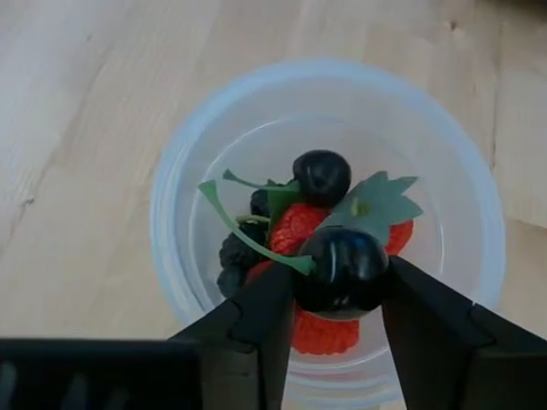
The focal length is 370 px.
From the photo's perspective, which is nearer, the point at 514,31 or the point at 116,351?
the point at 116,351

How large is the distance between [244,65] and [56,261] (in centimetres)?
14.2

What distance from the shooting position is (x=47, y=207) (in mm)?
183

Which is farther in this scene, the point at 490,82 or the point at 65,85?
the point at 490,82

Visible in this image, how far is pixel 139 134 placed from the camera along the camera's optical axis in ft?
0.65

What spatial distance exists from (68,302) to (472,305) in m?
0.17

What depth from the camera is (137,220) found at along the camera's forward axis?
0.19 m

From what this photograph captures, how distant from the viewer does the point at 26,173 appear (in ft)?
0.61

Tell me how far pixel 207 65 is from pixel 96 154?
0.08 metres

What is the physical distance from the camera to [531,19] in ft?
0.83

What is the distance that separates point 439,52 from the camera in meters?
0.23

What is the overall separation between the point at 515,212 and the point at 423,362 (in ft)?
0.58

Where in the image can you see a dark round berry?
(340, 270)

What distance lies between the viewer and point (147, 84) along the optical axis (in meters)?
0.21

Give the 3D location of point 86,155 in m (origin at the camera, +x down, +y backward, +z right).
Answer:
(-0.025, -0.193, -0.094)

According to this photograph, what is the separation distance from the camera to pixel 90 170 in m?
0.19

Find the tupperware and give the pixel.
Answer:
(179, 171)

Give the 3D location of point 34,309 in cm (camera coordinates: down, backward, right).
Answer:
(4.6, -17.0, -10.5)

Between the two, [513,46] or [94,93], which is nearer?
[94,93]

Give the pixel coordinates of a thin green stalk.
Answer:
(219, 205)
